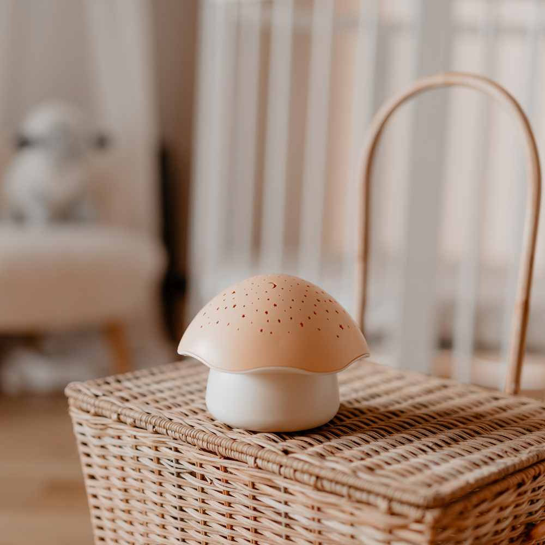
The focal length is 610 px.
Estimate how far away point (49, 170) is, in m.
1.680
